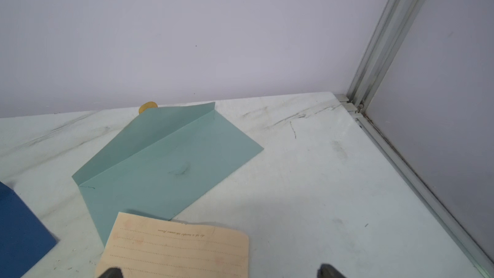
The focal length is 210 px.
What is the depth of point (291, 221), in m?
0.225
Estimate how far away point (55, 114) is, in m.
0.360
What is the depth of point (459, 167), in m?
0.245
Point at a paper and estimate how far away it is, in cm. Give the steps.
Position in the image: (178, 148)
Edges: (90, 215), (222, 116)
Span in the image = sqrt((222 - 90)**2 + (215 - 116)**2) = 165 px
Actual span ~ 22.2 cm
Distance from the camera = focal length * actual span / span in the image = 210 * 22.2 / 165 = 28.3 cm
